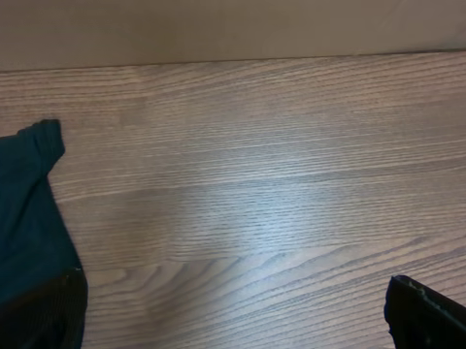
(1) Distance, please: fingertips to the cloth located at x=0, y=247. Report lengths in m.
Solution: Distance is 0.361 metres.
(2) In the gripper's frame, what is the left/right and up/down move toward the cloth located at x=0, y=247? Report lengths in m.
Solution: Shift 0.260 metres left and 0.150 metres down.
